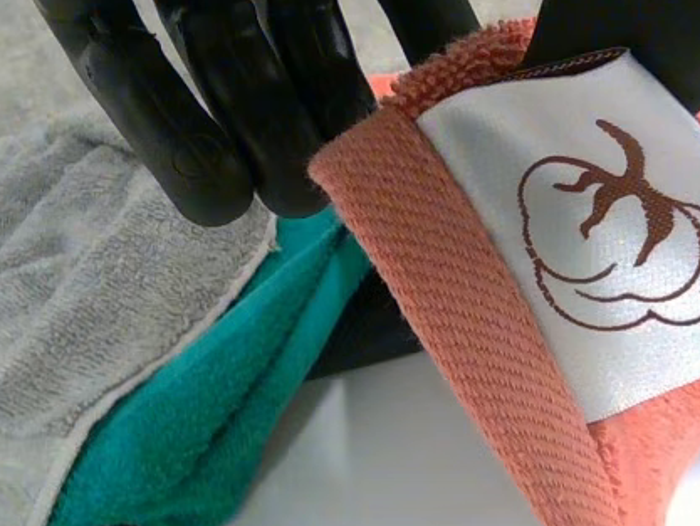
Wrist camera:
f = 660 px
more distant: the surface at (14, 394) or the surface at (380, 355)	surface at (380, 355)
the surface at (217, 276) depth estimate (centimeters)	27.1
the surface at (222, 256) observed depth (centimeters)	28.0
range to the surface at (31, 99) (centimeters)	59.6
